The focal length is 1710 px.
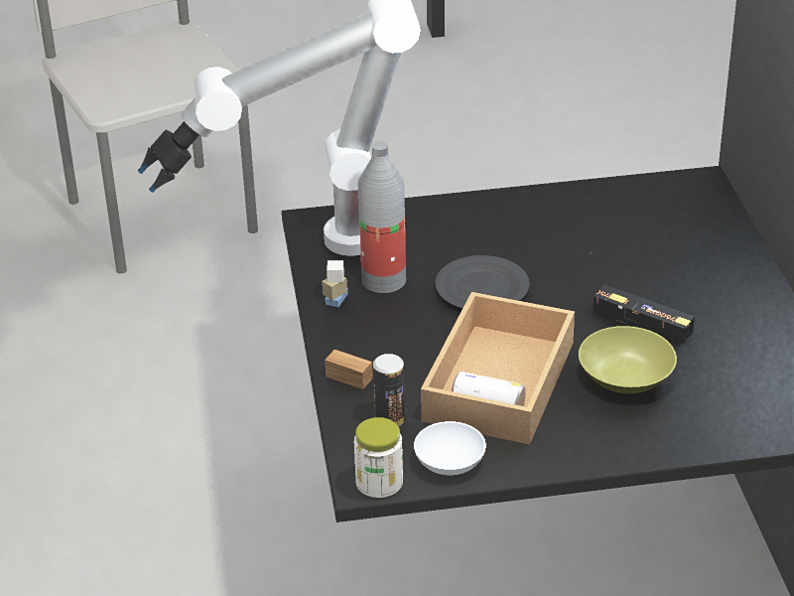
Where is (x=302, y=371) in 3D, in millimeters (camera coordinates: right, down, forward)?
(-231, 178, 4168)

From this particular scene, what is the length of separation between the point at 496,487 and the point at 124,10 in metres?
2.165

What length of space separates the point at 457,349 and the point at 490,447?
245mm

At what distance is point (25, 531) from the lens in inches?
147.23

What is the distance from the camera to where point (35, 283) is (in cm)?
448.1

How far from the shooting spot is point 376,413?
3.019 metres

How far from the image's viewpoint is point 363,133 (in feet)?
10.862

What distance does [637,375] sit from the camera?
3.125 metres

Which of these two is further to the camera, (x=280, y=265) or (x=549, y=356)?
(x=280, y=265)

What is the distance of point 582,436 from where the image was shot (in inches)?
118.14

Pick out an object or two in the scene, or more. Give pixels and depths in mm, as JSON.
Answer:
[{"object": "bowl", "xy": [627, 359], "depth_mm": 3163}, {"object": "bottle", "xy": [382, 223], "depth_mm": 3253}]

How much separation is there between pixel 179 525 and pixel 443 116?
1.834 metres

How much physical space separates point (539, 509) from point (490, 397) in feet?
2.715

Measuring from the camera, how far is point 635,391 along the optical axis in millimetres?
3048

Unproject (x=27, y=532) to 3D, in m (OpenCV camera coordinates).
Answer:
(-0.809, 0.513, 3.737)

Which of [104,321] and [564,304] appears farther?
[104,321]

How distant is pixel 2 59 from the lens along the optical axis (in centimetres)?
546.6

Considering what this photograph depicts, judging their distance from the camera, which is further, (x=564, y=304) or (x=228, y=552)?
(x=228, y=552)
